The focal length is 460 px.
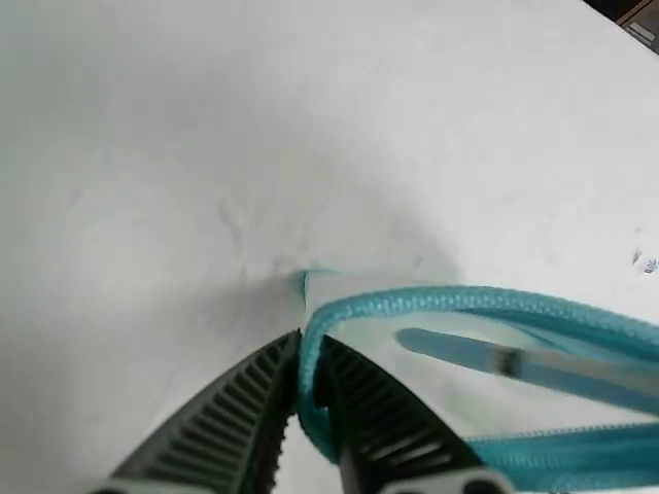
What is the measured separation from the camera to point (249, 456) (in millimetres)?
85

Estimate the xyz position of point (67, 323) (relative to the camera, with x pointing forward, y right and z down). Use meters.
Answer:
(0.275, -0.154, 0.044)

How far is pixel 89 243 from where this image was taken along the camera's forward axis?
0.281 meters

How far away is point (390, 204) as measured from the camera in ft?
1.037

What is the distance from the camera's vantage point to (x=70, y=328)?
27.5 centimetres

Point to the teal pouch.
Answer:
[464,303]

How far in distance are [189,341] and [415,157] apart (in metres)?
0.191

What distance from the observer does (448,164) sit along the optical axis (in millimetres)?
326

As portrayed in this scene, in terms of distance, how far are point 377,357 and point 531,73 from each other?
0.778ft

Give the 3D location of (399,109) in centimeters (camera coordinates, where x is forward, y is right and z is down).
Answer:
(32.3, 4.8, -9.6)

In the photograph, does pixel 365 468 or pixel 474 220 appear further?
pixel 474 220

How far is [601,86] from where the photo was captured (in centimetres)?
35.3

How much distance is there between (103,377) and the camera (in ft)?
0.904

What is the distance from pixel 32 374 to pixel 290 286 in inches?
6.18

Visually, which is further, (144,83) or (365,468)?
(144,83)

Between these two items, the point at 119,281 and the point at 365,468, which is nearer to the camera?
the point at 365,468

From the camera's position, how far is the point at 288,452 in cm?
29.1

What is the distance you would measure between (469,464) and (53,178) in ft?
0.941
